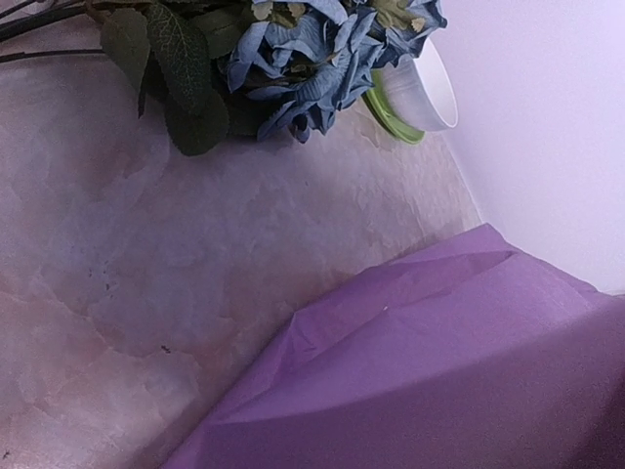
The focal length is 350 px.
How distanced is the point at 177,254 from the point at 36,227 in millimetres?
69

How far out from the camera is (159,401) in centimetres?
13.7

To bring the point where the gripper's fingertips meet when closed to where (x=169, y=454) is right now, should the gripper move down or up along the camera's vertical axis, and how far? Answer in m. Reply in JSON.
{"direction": "down", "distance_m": 0.055}

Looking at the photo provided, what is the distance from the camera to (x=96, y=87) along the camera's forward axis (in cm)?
13.3

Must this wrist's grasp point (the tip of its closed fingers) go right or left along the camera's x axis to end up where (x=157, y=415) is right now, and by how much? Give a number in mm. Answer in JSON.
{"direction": "left", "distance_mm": 74}

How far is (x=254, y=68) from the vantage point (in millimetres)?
165

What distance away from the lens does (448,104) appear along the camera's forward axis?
347 mm

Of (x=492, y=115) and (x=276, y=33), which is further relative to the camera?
(x=492, y=115)

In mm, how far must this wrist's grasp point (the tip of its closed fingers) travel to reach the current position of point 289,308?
117

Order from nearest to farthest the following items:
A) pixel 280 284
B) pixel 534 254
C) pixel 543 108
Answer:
pixel 280 284, pixel 543 108, pixel 534 254

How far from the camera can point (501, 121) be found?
48.1cm

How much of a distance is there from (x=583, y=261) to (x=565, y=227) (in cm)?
14.5

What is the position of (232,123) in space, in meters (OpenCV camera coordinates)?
(-0.046, -0.064, 0.188)

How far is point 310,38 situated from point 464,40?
367 mm

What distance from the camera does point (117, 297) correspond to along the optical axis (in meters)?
0.132

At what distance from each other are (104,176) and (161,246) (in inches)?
1.70

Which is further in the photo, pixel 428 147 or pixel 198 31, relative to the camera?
pixel 428 147

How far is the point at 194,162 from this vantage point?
0.173m

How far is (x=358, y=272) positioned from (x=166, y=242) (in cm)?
16.1

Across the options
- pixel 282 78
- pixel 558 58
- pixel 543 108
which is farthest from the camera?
pixel 543 108

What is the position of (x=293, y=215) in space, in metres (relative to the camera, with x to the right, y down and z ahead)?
(-0.013, -0.013, 0.225)

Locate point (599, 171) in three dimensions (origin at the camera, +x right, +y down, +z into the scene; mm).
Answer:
(513, -114, 463)

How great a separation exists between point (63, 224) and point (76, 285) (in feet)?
0.086

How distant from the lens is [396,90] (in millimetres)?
288

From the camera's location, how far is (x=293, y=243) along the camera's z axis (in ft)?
0.726

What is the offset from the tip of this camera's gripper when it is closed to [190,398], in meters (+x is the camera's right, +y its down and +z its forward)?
(-0.061, 0.029, 0.055)

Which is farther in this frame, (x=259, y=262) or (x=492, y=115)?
(x=492, y=115)
